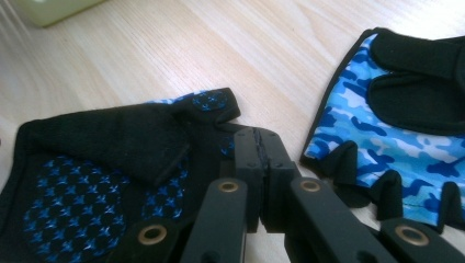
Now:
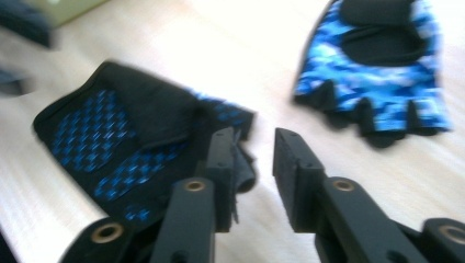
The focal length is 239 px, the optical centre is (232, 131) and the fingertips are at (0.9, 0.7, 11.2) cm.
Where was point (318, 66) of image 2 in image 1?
[337, 120]
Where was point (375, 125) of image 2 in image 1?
[404, 210]
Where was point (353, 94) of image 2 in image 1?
[378, 165]
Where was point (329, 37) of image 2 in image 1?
[356, 82]
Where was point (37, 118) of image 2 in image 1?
out of view
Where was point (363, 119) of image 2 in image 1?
[388, 201]
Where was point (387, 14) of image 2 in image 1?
[434, 62]
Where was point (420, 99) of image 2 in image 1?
[464, 182]
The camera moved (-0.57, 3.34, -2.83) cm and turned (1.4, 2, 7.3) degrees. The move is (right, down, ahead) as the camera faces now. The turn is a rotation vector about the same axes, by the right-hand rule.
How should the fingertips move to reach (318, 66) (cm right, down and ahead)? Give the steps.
Same point in image 1: (337, 120)
Lens distortion: small
Without the rotation = (337, 120) rotated by (-1.4, -2, -7.3) degrees = (325, 113)
Disparity in y = 113 - 66 = 47 px
Pixels from centre = 113 - 131 = -18 px
Depth = (focal length * move down - pixels from centre * move ahead) / disparity = (239 * 3.34 - (-18) * (-2.83)) / 47 = (798.26 - 50.94) / 47 = 747.32 / 47 = 15.9 cm
Right of the camera = (x - centre x) * depth / focal length = (318 - 232) * 15.9 / 239 = 5.7 cm
Down from the camera = (y - centre y) * depth / focal length = (66 - 131) * 15.9 / 239 = -4.3 cm
From the fingertips = (right, down, depth) - fingertips = (5.7, -4.3, 15.9) - (0.9, 0.7, 11.2) = (4.8, -5.0, 4.7) cm
Would closing now pinch that exact spot? no
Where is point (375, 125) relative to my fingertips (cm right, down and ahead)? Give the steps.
Same point in image 1: (404, 210)
Lens distortion: small
Without the rotation = (404, 210) rotated by (-1.4, -2, -7.3) degrees = (402, 193)
Disparity in y = 193 - 125 = 68 px
Pixels from centre = 193 - 131 = 62 px
Depth = (focal length * move down - pixels from centre * move ahead) / disparity = (239 * 3.34 - 62 * (-2.83)) / 68 = (798.26 - (-175.46)) / 68 = 973.72 / 68 = 14.3 cm
Right of the camera = (x - centre x) * depth / focal length = (375 - 232) * 14.3 / 239 = 8.6 cm
Down from the camera = (y - centre y) * depth / focal length = (125 - 131) * 14.3 / 239 = -0.4 cm
From the fingertips = (right, down, depth) - fingertips = (8.6, -0.4, 14.3) - (0.9, 0.7, 11.2) = (7.7, -1.1, 3.1) cm
Would closing now pinch that exact spot? no
